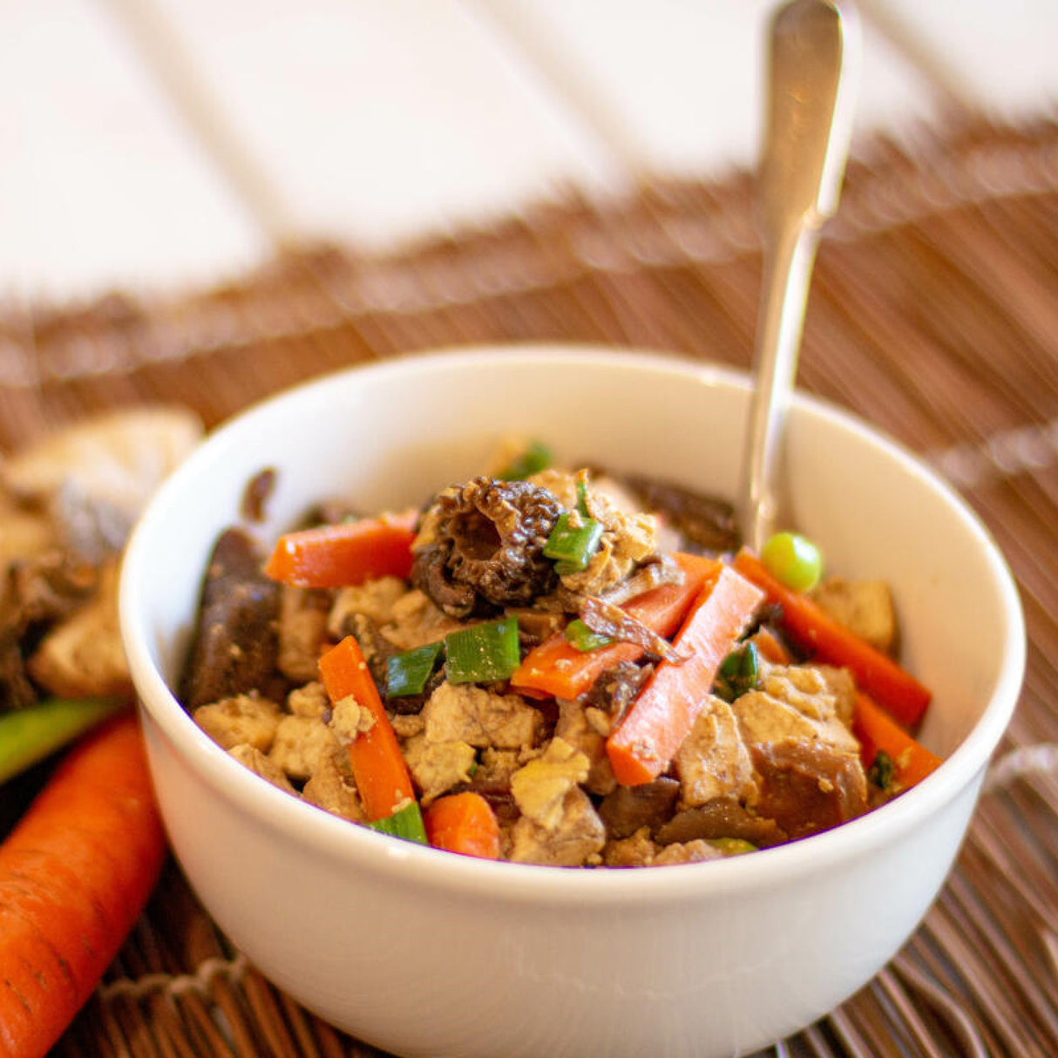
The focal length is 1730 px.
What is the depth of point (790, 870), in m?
0.224
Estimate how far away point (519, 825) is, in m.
0.247
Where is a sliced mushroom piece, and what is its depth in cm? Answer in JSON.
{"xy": [235, 628], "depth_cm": 28.8}
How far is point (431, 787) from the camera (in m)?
0.254
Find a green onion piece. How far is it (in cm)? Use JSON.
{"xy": [483, 652], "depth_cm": 25.7}
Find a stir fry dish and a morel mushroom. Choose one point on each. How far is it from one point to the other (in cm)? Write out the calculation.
Stir fry dish: at (554, 671), depth ≈ 25.0 cm
Morel mushroom: at (485, 546), depth ≈ 26.4 cm
Gap across the image ≈ 2.1 cm
Depth gap = 26.4 - 25.0 = 1.4 cm
Distance = √(gap across the image² + depth gap²) = √(2.1² + 1.4²) = 2.5 cm
